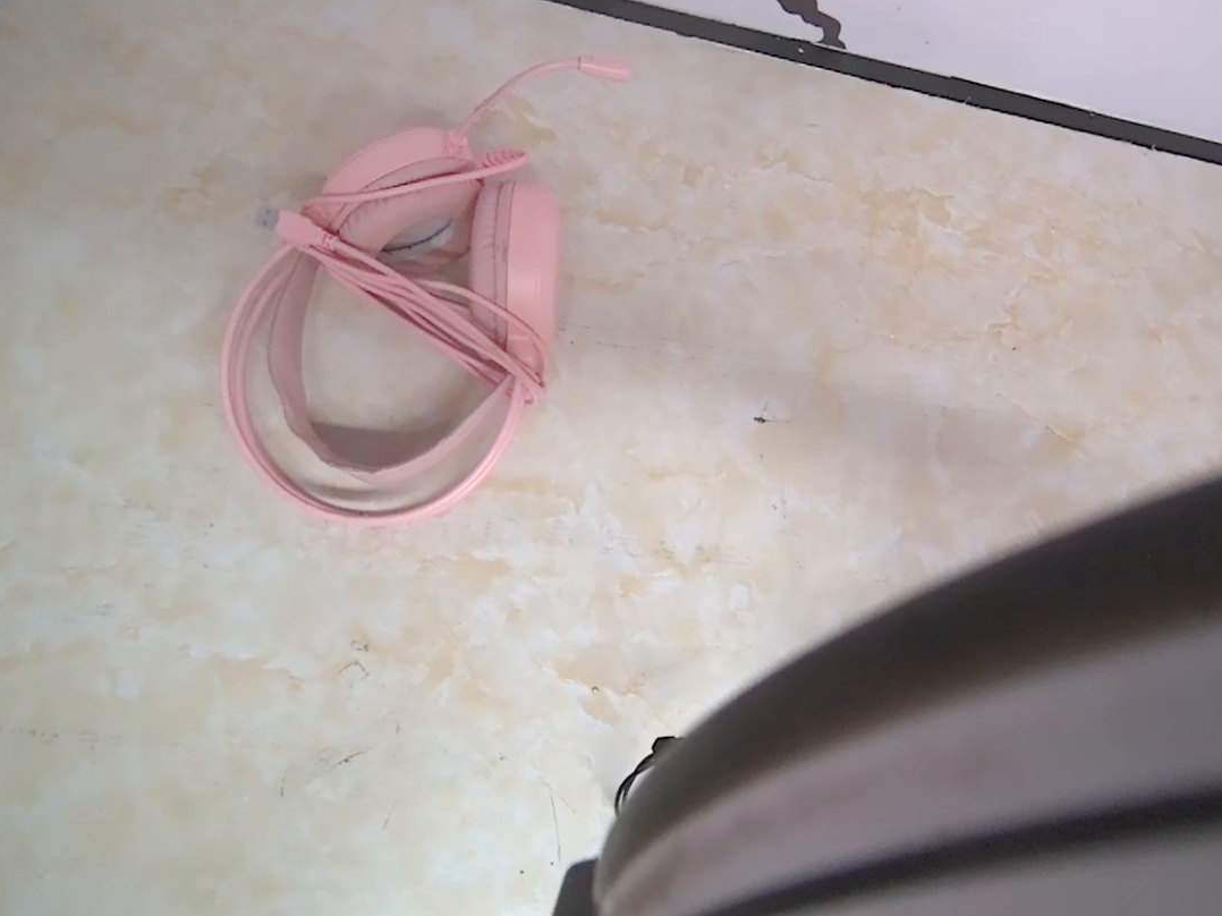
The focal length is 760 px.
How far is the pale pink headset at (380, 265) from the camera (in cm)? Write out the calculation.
Real size ≈ 16.5 cm
Opposite edges: (279, 238), (554, 312)
Size in the image = √((554 - 279)² + (312 - 238)²) = 285 px
Depth = focal length × real size / size in the image = 760 × 16.5 / 285 = 44.0 cm
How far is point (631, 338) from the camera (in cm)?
53.1
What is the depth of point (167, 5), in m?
0.520
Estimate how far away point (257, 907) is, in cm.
40.8
